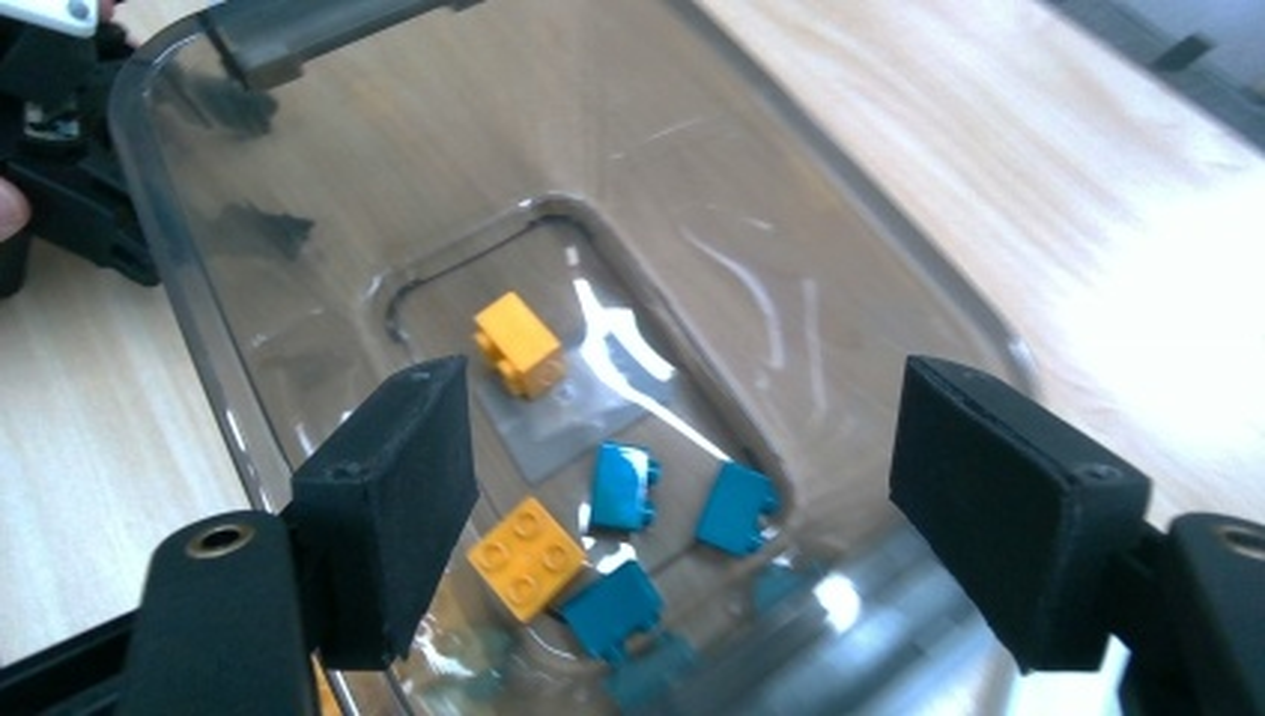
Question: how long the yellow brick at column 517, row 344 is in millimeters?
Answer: About 43 millimetres

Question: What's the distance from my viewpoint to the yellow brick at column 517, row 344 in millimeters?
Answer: About 250 millimetres

